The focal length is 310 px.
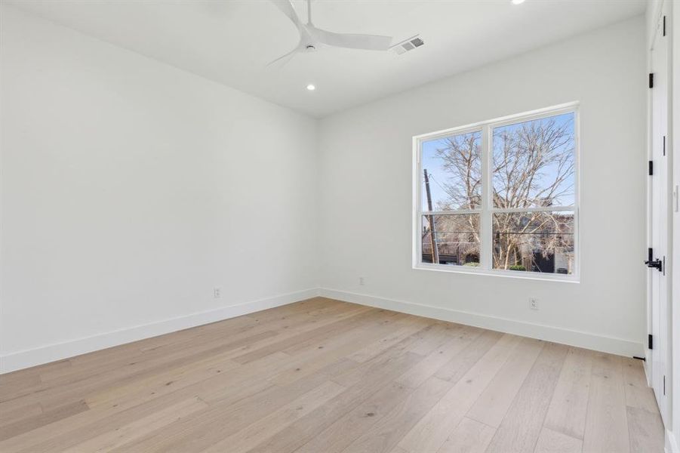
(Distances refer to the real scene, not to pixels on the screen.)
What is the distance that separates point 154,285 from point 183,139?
1685 millimetres

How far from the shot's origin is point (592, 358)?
2.69 metres

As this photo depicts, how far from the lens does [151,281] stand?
3.35 metres

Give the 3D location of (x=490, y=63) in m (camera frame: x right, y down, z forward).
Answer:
(1.68, -1.82, 3.48)

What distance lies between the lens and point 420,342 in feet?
10.2

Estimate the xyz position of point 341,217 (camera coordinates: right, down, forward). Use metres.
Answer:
(0.02, -0.15, 4.94)

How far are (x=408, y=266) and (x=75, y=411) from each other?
11.4 ft

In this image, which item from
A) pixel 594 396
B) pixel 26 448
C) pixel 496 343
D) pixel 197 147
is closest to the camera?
pixel 26 448

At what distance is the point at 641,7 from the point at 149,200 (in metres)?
4.85

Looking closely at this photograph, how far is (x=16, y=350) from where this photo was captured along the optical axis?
2.57 metres

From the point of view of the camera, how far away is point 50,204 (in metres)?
2.75

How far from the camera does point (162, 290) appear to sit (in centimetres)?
344

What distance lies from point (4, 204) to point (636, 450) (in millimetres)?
4535

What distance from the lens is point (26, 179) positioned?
2.63 m

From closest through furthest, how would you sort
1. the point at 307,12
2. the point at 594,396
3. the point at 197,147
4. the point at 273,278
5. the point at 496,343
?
the point at 594,396, the point at 307,12, the point at 496,343, the point at 197,147, the point at 273,278

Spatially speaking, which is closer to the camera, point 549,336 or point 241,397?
point 241,397

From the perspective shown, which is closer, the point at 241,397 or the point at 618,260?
the point at 241,397

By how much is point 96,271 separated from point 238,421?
2.18m

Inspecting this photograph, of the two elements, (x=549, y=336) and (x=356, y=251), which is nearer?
(x=549, y=336)

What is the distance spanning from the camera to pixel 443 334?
10.9ft

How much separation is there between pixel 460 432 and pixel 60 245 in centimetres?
348

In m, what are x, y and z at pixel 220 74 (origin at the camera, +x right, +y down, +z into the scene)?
(-1.43, -1.82, 3.73)

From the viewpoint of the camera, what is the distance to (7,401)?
2.12m
